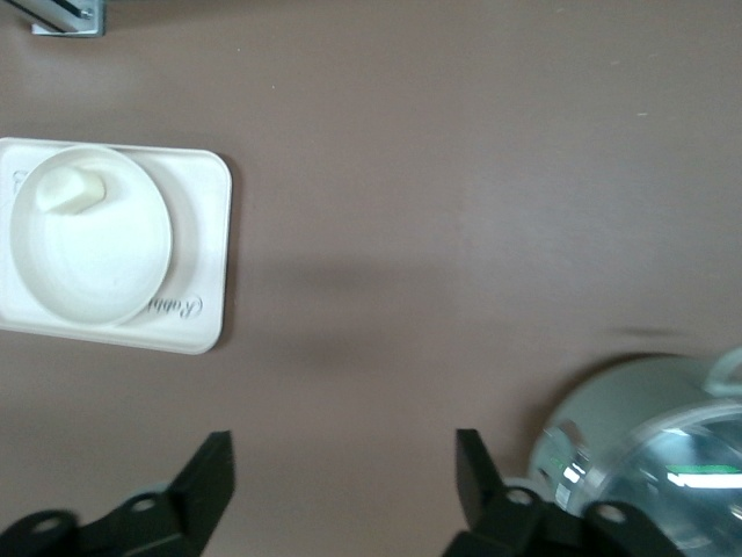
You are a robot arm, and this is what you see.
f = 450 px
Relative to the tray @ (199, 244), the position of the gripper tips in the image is lower.
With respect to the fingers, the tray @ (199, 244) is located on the left.
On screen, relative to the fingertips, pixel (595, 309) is higher.
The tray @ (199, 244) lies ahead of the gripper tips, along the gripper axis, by 34 cm.
